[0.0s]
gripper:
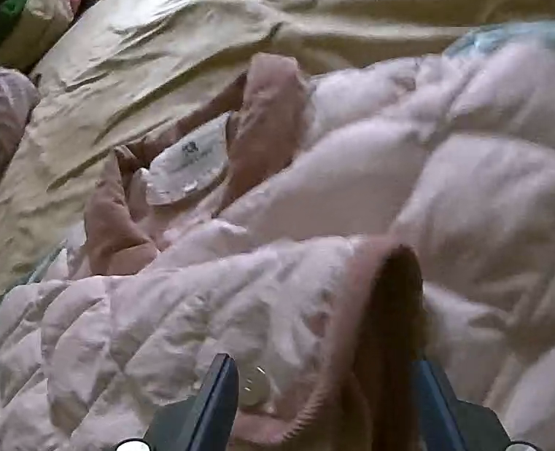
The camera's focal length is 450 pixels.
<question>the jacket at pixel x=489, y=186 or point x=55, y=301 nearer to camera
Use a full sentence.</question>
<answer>Of the jacket at pixel x=489, y=186 and point x=55, y=301, the lower depth value goes to the jacket at pixel x=489, y=186.</answer>
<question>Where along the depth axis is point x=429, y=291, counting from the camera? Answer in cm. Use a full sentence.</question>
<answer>The depth of point x=429, y=291 is 15.9 centimetres.</answer>
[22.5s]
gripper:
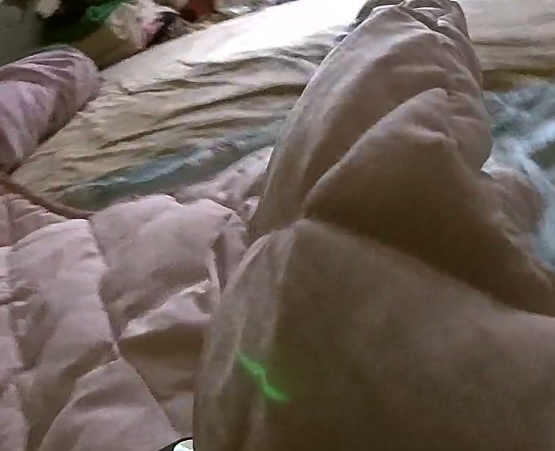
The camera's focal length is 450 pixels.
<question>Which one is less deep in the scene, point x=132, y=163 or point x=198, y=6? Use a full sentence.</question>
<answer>When point x=132, y=163 and point x=198, y=6 are compared by distance to the camera, the closer is point x=132, y=163.</answer>
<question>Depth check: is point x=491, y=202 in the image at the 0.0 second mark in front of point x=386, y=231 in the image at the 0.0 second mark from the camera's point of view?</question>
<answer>yes</answer>
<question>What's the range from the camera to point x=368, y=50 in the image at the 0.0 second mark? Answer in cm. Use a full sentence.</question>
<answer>Point x=368, y=50 in the image at the 0.0 second mark appears at a camera distance of 32.8 centimetres.</answer>
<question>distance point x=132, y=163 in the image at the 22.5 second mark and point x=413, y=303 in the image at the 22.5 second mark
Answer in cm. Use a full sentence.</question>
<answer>The direct distance between point x=132, y=163 in the image at the 22.5 second mark and point x=413, y=303 in the image at the 22.5 second mark works out to 64.7 centimetres.</answer>
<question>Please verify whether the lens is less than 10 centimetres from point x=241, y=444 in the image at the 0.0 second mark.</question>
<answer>no</answer>
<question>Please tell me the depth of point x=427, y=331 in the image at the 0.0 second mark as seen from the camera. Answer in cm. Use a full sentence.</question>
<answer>The range from the camera to point x=427, y=331 in the image at the 0.0 second mark is 15.1 centimetres.</answer>
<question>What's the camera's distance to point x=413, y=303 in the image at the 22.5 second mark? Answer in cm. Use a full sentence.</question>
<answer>The camera is separated from point x=413, y=303 in the image at the 22.5 second mark by 7.4 centimetres.</answer>
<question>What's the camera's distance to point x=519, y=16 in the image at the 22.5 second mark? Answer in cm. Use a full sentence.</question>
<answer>Looking through the camera, point x=519, y=16 in the image at the 22.5 second mark is about 64.8 centimetres away.</answer>
